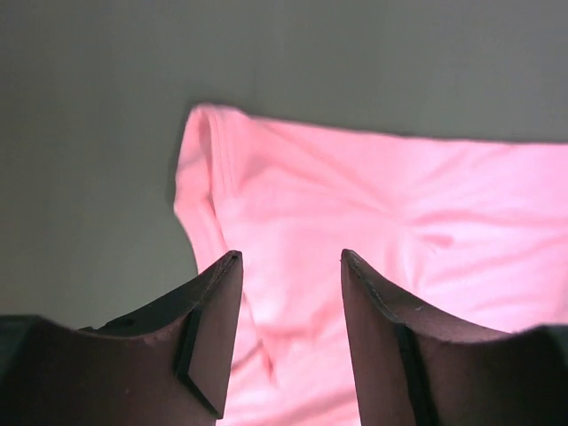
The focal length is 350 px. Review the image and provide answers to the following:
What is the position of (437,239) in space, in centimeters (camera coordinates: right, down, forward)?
(14.1, 2.4, 32.7)

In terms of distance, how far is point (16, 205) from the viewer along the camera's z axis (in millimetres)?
206

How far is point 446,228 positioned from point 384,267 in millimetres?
76

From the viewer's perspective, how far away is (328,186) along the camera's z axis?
274mm

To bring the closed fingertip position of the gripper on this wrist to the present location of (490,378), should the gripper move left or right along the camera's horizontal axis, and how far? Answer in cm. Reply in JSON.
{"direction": "right", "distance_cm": 2.4}

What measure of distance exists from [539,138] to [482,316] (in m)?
0.198

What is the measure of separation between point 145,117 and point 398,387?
213mm

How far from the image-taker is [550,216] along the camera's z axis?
38.5cm

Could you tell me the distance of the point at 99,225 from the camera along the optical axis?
0.225 metres

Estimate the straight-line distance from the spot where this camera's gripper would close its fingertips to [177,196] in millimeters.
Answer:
120

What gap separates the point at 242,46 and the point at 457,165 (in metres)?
0.218

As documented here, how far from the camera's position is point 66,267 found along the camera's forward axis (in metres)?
0.223

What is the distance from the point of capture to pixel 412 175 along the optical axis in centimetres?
30.3

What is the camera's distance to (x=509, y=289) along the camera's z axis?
1.272 ft

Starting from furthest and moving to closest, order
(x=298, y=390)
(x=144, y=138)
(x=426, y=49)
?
(x=298, y=390)
(x=426, y=49)
(x=144, y=138)

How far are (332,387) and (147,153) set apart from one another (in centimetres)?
25.9

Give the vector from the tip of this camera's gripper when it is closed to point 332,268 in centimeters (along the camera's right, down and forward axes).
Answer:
(3.6, 2.7, 14.4)

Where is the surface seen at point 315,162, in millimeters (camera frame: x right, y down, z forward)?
(21, -39, 266)

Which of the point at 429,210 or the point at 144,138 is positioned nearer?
the point at 144,138

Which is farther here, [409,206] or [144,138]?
[409,206]

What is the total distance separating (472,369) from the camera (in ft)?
0.152

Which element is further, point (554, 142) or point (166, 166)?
point (554, 142)

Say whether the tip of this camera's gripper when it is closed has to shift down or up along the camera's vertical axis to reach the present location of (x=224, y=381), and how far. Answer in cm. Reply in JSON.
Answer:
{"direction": "down", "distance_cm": 3.6}

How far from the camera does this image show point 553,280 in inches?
16.29

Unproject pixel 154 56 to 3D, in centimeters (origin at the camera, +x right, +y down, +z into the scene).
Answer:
(-8.4, -9.9, 21.6)

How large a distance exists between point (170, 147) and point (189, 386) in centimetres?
18.3

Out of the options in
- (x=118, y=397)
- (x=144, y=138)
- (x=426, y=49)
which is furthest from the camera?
(x=426, y=49)
